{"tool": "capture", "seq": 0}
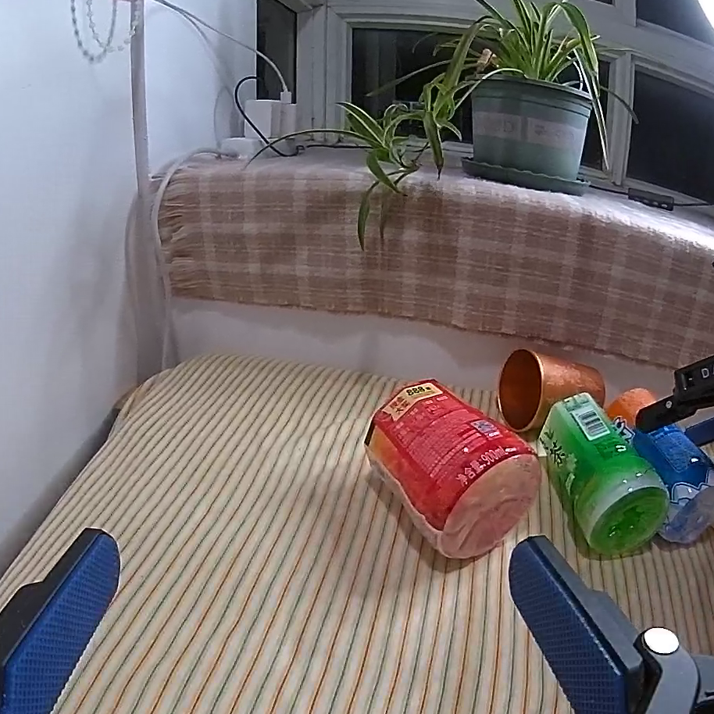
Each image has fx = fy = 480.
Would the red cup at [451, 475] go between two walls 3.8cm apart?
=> no
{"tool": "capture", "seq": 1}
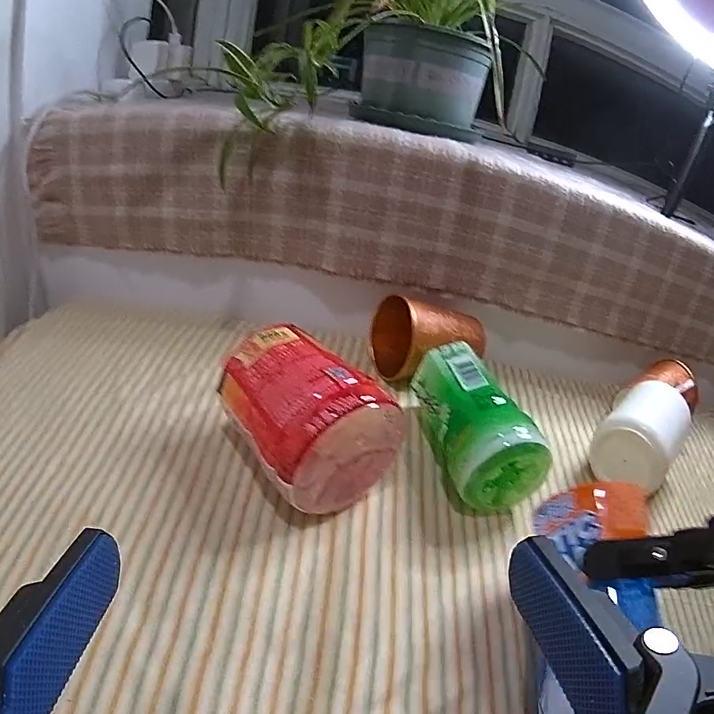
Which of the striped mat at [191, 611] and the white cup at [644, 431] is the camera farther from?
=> white cup
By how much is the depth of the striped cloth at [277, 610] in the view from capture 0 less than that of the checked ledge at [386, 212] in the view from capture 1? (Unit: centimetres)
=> 13
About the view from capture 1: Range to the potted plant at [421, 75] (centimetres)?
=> 39
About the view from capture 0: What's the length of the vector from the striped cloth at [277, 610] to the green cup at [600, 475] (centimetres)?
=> 22
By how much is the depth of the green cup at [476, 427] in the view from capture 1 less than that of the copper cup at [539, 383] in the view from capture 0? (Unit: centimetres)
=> 10
